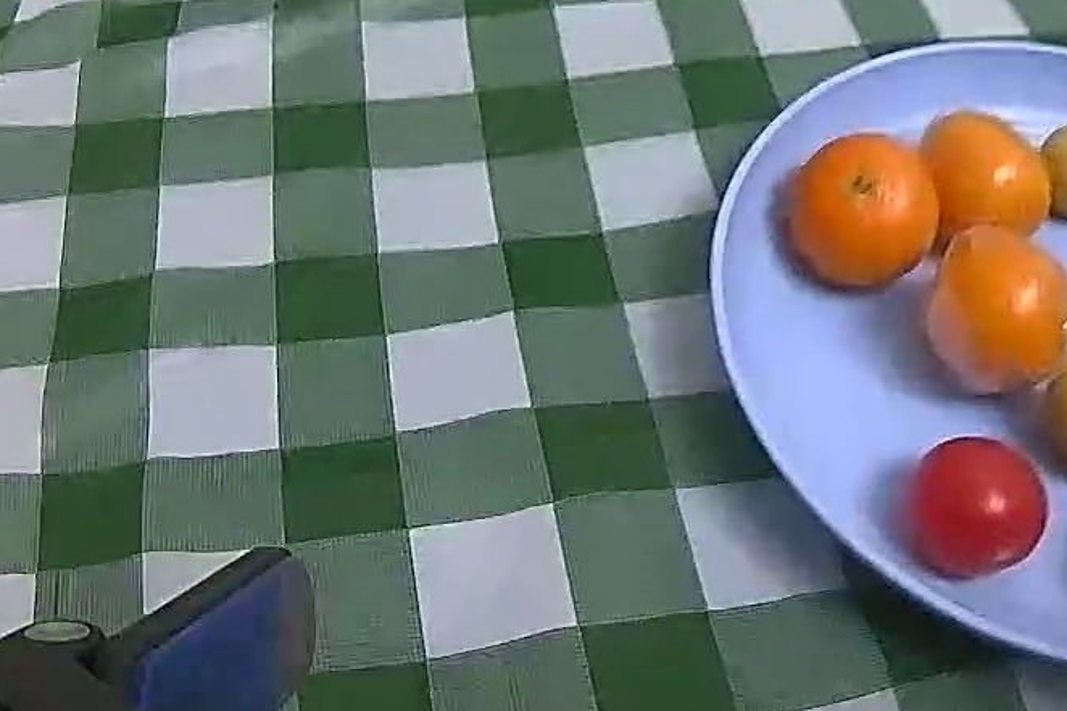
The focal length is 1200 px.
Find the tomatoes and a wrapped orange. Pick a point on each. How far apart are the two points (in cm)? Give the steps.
Tomatoes: pixel (979, 503), depth ≈ 24.8 cm
Wrapped orange: pixel (1003, 310), depth ≈ 27.0 cm
Offset in the image plane ≈ 4.2 cm
Depth offset = 27.0 − 24.8 = 2.2 cm
Total distance = √(offset in the image plane² + depth offset²) = √(4.2² + 2.2²) = 4.7 cm
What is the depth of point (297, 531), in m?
0.251
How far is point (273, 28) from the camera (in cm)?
35.2
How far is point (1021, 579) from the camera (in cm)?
25.5
